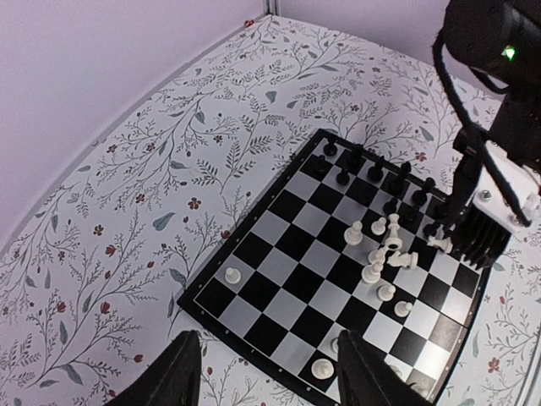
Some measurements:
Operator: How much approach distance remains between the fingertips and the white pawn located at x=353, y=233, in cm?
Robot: 17.5
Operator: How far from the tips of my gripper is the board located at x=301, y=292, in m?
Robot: 0.186
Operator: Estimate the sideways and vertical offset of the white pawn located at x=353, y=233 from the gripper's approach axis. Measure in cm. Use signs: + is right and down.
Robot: +8.5, +6.3
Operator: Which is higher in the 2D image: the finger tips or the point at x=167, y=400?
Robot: the finger tips
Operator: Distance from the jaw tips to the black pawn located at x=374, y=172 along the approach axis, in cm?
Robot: 24.7
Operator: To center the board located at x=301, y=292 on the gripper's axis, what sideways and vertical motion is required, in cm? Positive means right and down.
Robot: +3.2, +11.2
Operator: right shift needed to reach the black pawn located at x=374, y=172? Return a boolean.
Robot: true
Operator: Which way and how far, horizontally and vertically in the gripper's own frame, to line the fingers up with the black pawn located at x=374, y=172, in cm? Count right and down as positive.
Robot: +12.6, +2.6
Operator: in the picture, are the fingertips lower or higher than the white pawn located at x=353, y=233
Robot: lower
